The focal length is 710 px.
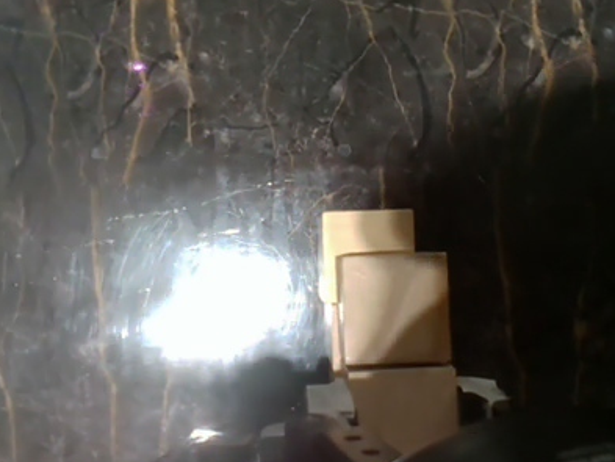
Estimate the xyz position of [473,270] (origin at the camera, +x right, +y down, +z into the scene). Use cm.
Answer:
(6.0, 1.4, 25.8)

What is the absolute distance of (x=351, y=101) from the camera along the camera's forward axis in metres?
0.261

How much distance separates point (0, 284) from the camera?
25.6 centimetres

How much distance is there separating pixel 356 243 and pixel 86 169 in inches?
4.14

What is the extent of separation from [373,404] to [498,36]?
14.6cm

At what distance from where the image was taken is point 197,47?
0.262m

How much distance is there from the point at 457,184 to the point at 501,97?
35 mm

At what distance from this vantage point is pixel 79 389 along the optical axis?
0.254 metres

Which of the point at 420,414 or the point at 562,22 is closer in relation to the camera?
the point at 420,414

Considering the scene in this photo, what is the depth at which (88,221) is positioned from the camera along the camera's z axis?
257 millimetres

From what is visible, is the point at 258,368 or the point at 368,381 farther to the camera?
the point at 258,368

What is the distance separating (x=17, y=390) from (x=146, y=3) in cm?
15.0

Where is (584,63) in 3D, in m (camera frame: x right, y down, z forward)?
(0.100, -0.060, 0.263)

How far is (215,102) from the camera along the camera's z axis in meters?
0.260

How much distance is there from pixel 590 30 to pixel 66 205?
20.1 centimetres

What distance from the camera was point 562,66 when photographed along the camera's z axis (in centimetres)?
26.3

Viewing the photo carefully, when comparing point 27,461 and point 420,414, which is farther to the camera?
point 27,461

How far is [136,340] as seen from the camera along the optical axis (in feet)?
0.836

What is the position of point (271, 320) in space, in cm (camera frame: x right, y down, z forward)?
(-1.3, 3.2, 25.6)

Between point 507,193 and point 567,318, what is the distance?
0.049 meters

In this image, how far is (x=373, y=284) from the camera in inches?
7.79
